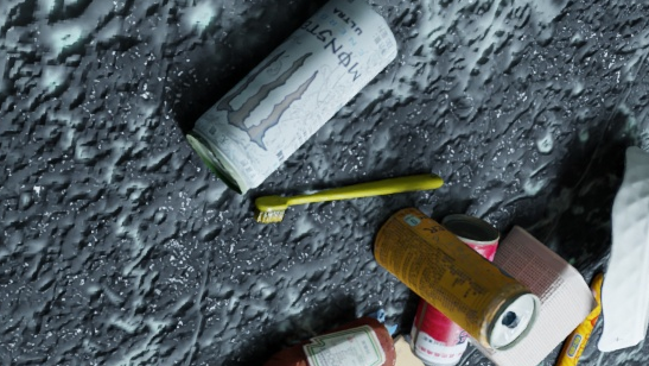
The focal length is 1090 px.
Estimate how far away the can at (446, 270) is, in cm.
89.2
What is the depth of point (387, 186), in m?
0.85
